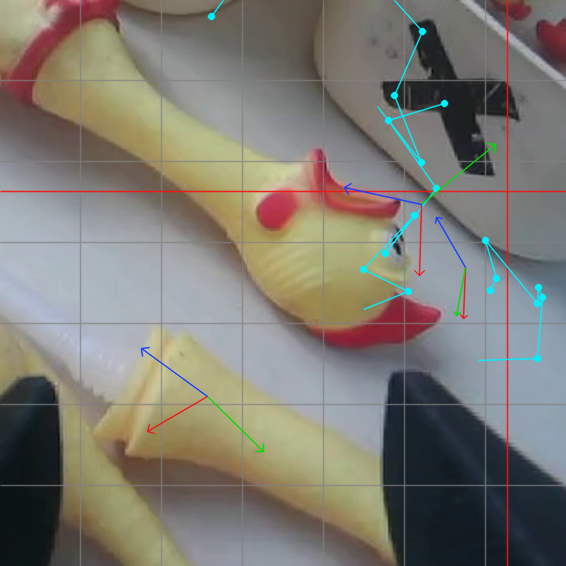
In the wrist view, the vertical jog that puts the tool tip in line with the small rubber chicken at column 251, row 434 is 6.8 cm down.
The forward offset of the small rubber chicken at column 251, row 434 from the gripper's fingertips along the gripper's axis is 9.4 cm.
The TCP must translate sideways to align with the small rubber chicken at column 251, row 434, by 1.0 cm to the right.
